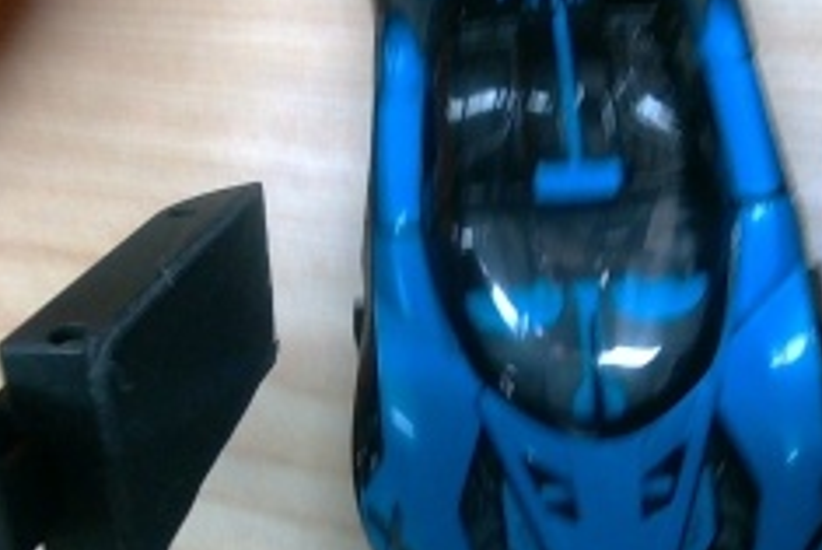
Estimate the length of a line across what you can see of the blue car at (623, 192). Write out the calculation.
Physical span ≈ 6.0 cm
Edge pixels: (367, 194), (783, 191)
Span in the image = √((783 − 367)² + (194 − 191)²) = 416 px
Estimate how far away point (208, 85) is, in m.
0.156
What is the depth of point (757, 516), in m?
0.093
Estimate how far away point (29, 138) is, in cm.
15.4
